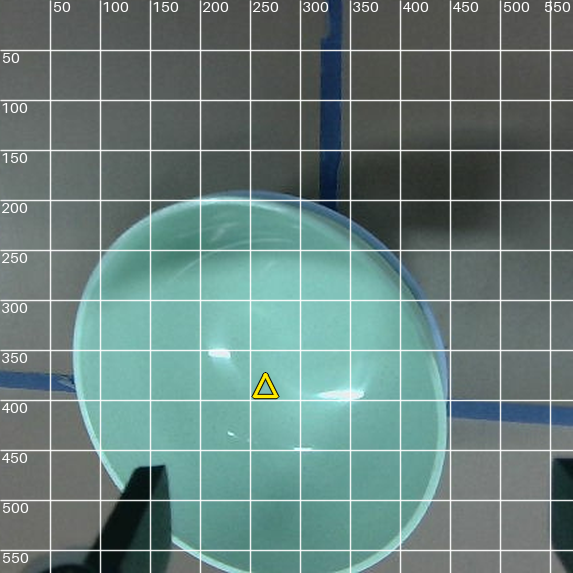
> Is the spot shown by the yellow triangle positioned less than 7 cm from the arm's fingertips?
nope
